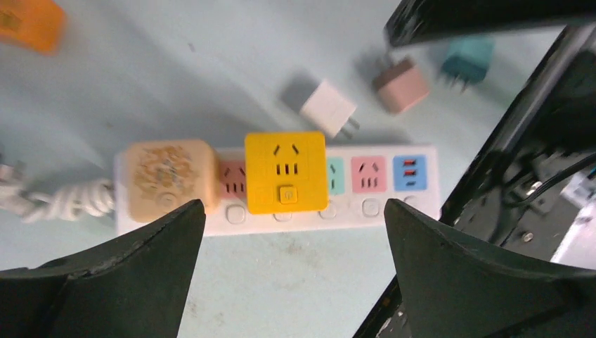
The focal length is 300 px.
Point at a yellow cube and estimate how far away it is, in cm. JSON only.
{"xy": [286, 167], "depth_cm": 22.0}
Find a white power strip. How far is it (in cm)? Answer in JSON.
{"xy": [375, 172], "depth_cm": 29.0}
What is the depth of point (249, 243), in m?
0.30
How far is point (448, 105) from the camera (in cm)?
33.7
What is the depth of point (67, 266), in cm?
7.1
